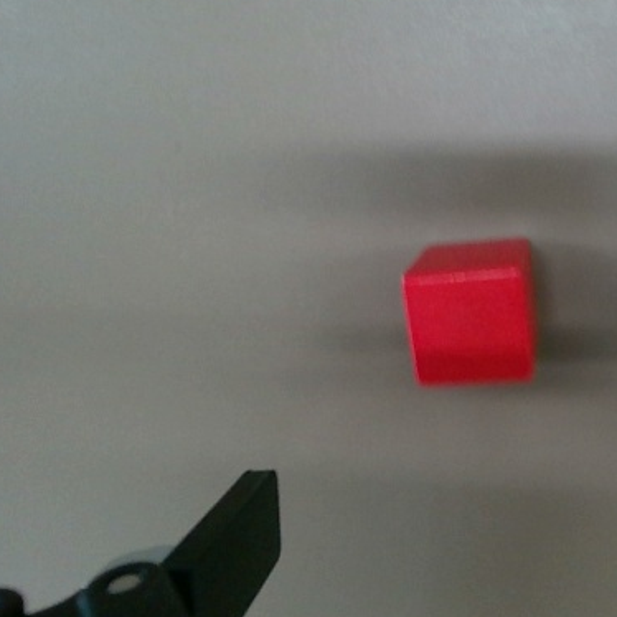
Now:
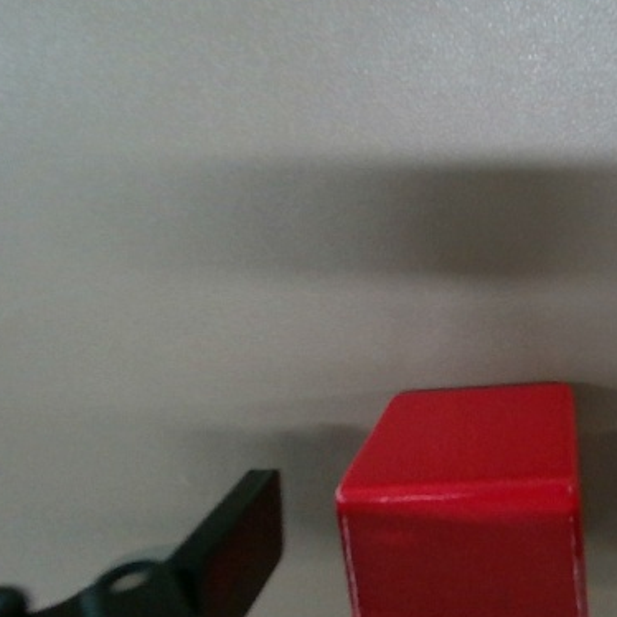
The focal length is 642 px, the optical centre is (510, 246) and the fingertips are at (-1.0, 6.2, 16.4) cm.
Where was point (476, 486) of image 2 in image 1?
[474, 274]
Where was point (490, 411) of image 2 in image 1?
[483, 250]
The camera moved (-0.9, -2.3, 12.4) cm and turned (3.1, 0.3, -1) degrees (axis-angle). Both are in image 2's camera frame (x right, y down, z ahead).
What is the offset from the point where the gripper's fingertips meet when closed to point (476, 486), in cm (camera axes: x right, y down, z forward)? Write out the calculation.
Match in image 1: (474, 274)
Lens distortion: small
Corrected for the turn = (474, 274) rotated by (-3.1, -0.3, 1) degrees = (470, 308)
Shift in y = 308 − 486 = -178 px
Pixels from centre = 308 − 246 = 62 px
Depth = (focal length × move down − pixels from centre × move ahead) ÷ shift = (642 × (-2.3) − 62 × 12.4) ÷ (-178) = (-1476.6 − 768.8) ÷ (-178) = -2245.4 ÷ (-178) = 12.6 cm
Right of the camera = (x − centre x) × depth ÷ focal length = (476 − 510) × 12.6 ÷ 642 = -0.7 cm
Down from the camera = (y − centre y) × depth ÷ focal length = (486 − 246) × 12.6 ÷ 642 = 4.7 cm
Offset = (right, down, depth) − fingertips = (-0.7, 4.7, 12.6) − (-1.0, 6.2, 16.4) = (0.3, -1.5, -3.8) cm
Between the fingers? no
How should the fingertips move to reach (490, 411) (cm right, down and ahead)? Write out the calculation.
Match in image 1: (483, 250)
Lens distortion: small
Corrected for the turn = (483, 250) rotated by (-3.1, -0.3, 1) degrees = (479, 284)
Shift in y = 284 − 411 = -127 px
Pixels from centre = 284 − 246 = 38 px
Depth = (focal length × move down − pixels from centre × move ahead) ÷ shift = (642 × (-2.3) − 38 × 12.4) ÷ (-127) = (-1476.6 − 471.2) ÷ (-127) = -1947.8 ÷ (-127) = 15.3 cm
Right of the camera = (x − centre x) × depth ÷ focal length = (490 − 510) × 15.3 ÷ 642 = -0.5 cm
Down from the camera = (y − centre y) × depth ÷ focal length = (411 − 246) × 15.3 ÷ 642 = 3.9 cm
Offset = (right, down, depth) − fingertips = (-0.5, 3.9, 15.3) − (-1.0, 6.2, 16.4) = (0.5, -2.3, -1.1) cm
Between the fingers? no
